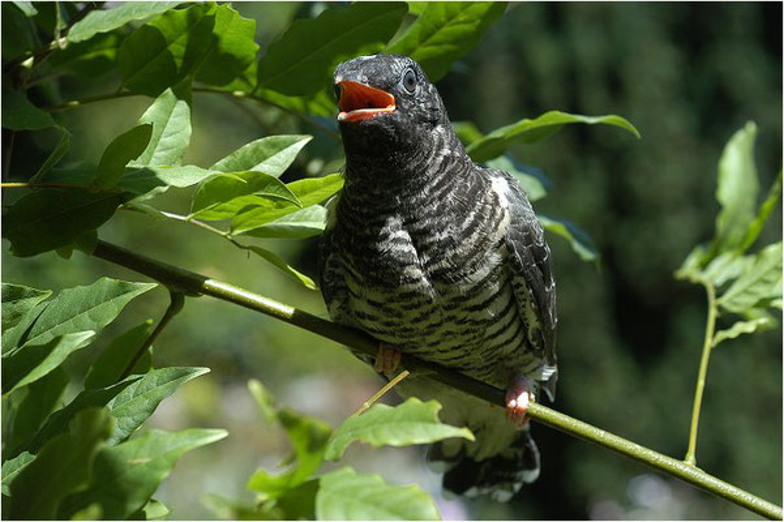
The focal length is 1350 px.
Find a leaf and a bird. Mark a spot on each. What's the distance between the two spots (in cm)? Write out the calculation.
Leaf: pixel (535, 132), depth ~ 54.3 cm
Bird: pixel (440, 269), depth ~ 59.3 cm
Difference across the image ~ 6.6 cm
Depth difference = 59.3 - 54.3 = 5.0 cm
Distance = sqrt(difference across the image**2 + depth difference**2) = sqrt(6.6**2 + 5.0**2) = 8.3 cm
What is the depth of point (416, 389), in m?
0.730
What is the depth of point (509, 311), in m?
0.633
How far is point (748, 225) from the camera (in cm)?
61.6
